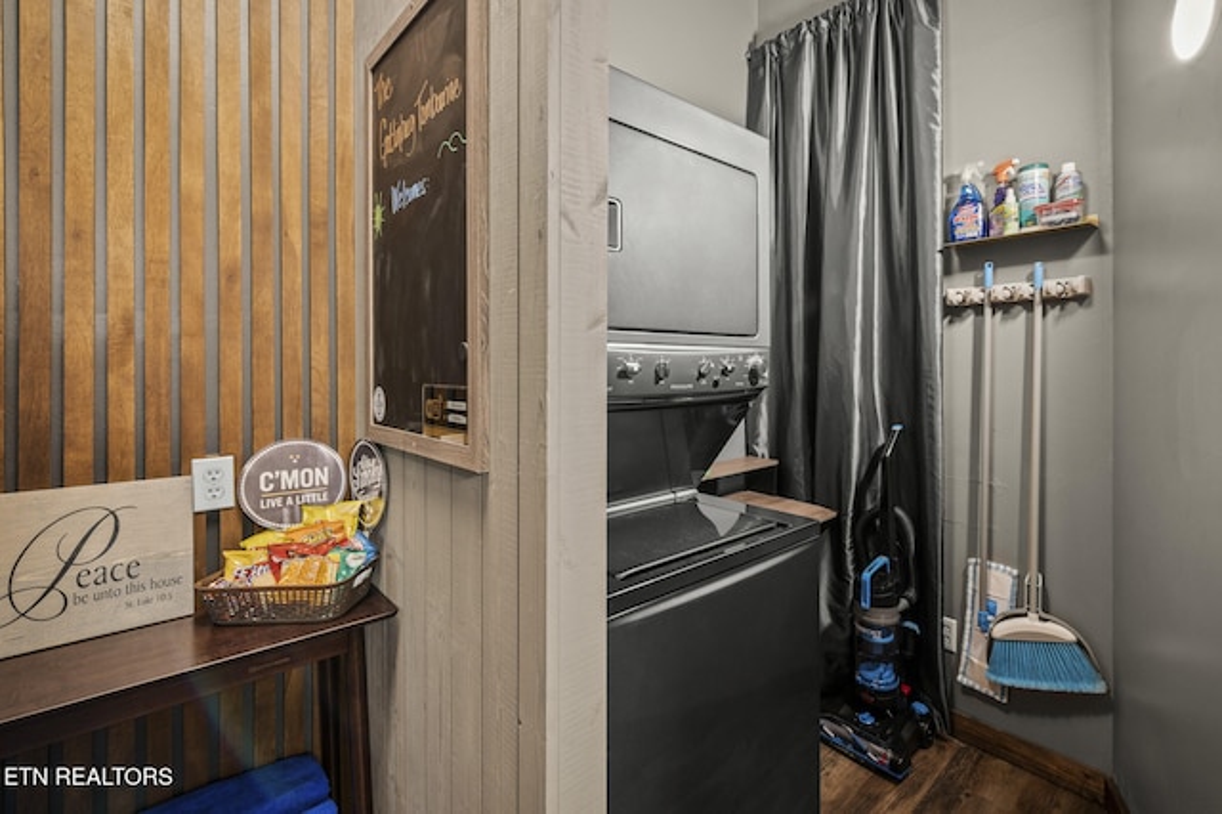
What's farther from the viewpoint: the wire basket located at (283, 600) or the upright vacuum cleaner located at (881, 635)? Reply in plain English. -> Of the wire basket located at (283, 600) and the upright vacuum cleaner located at (881, 635), the more remote from the camera is the upright vacuum cleaner.
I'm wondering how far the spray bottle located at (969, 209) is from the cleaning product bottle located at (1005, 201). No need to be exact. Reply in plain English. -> Measured point to point, the cleaning product bottle located at (1005, 201) and the spray bottle located at (969, 209) are 0.1 m apart.
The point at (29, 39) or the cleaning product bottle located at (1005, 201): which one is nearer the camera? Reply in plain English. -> Comparing the point at (29, 39) with the cleaning product bottle located at (1005, 201), the nearer to the camera is the point at (29, 39).
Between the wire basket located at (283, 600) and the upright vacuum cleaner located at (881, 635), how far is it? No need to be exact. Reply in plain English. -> The upright vacuum cleaner located at (881, 635) and the wire basket located at (283, 600) sit about 1.9 m from each other.
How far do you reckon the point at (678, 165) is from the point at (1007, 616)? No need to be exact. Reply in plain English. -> The straight-line distance between the point at (678, 165) and the point at (1007, 616) is 1.7 m.
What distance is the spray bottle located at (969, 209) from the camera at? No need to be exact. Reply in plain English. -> Relative to the camera, the spray bottle located at (969, 209) sits at a depth of 2.4 m.
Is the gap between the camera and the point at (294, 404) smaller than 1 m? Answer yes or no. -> No.
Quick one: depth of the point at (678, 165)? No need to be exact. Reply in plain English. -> The z-distance from the camera to the point at (678, 165) is 1.9 m.
